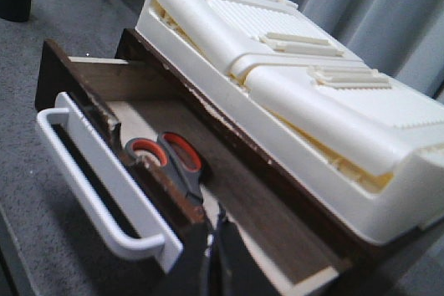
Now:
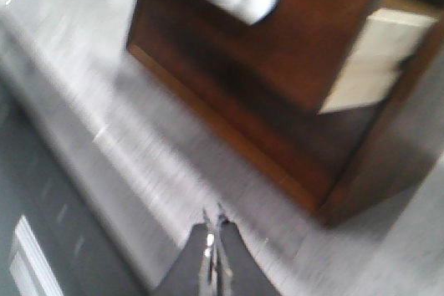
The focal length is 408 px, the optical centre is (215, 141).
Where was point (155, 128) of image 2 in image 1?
[94, 288]
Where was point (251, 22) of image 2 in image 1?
hidden
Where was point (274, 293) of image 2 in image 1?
on the gripper
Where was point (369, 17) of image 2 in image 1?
out of view
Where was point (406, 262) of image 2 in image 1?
out of view
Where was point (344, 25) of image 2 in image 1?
out of view
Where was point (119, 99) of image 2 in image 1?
[64, 247]
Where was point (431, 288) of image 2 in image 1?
out of view
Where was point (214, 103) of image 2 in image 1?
hidden
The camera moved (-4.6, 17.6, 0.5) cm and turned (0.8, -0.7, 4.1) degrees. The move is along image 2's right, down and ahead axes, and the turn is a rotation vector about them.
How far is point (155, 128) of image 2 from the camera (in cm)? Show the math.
In image 1: (94, 288)
Lens distortion: small
Without the rotation = (94, 288) rotated by (-0.8, 0.7, -4.1) degrees = (110, 302)
Disparity in y = 302 - 128 = 174 px
Pixels from centre = 302 - 141 = 161 px
Depth = (focal length · move down - pixels from centre · move ahead) / disparity = (408 · 17.6 - 161 · 0.5) / 174 = (7180.8 - 80.5) / 174 = 7100.3 / 174 = 40.8 cm
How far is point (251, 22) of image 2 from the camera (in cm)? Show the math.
In image 1: hidden, so can't triangulate
Depth by eye ≈ 26.3 cm
